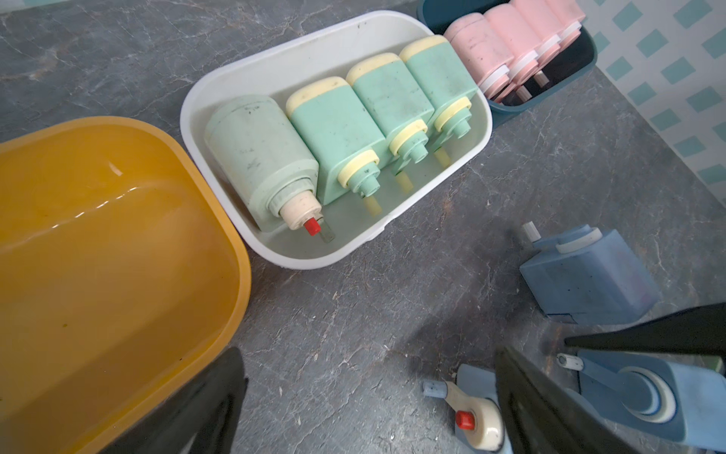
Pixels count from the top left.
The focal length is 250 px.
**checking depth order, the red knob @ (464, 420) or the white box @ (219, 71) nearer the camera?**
the red knob

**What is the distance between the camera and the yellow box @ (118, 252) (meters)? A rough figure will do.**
approximately 0.19 m

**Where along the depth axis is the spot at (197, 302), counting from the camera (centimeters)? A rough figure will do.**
approximately 20 cm

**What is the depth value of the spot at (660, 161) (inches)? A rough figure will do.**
approximately 16 in

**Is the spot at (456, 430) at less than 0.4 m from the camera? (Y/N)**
Y

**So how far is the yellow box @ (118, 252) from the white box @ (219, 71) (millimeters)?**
approximately 151 mm

